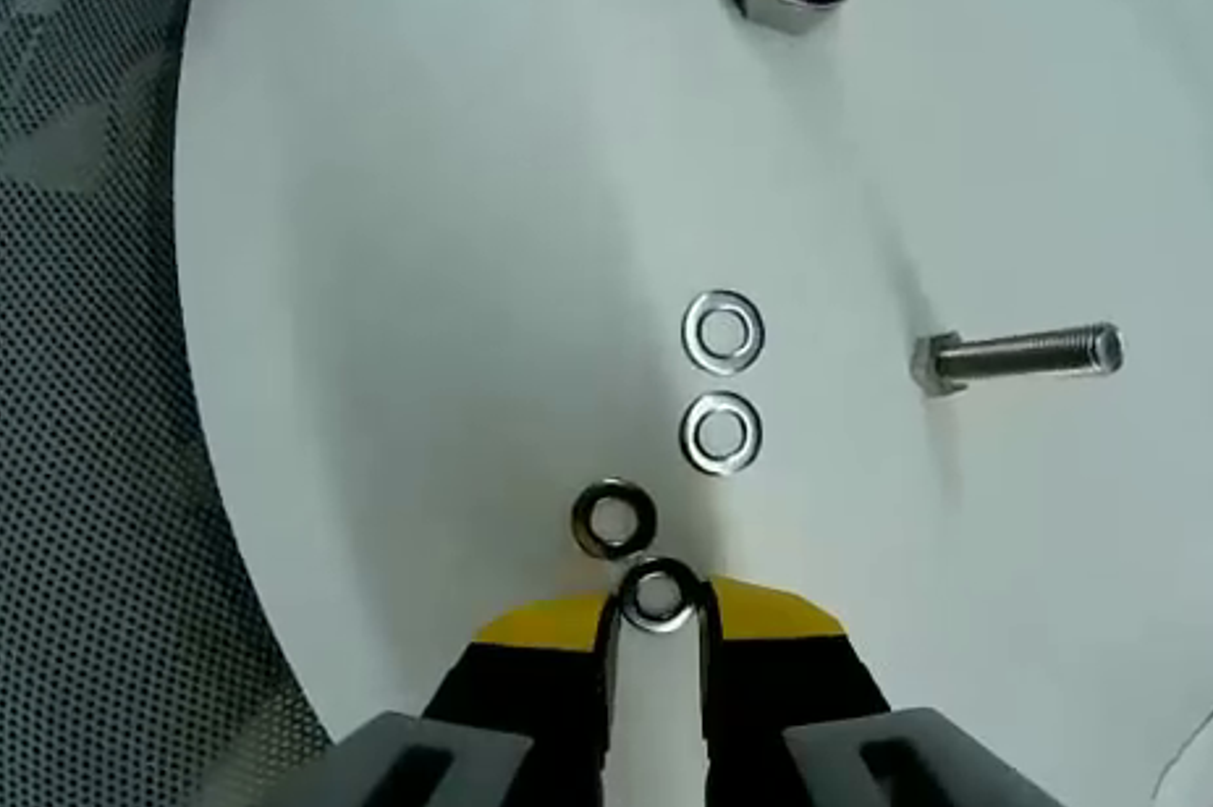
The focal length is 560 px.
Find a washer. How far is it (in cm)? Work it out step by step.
Location: (716, 402)
Opposite edges: (720, 391), (720, 475)
Size in pixels = 475 - 391 = 84 px
Actual size ≈ 2.0 cm
Distance = focal length × actual size / size in pixels = 560 × 2.0 / 84 = 13.3 cm
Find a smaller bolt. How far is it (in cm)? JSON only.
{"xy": [949, 362], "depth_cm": 12.3}
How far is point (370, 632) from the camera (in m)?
0.119
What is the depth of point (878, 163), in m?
0.136
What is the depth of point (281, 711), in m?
0.125
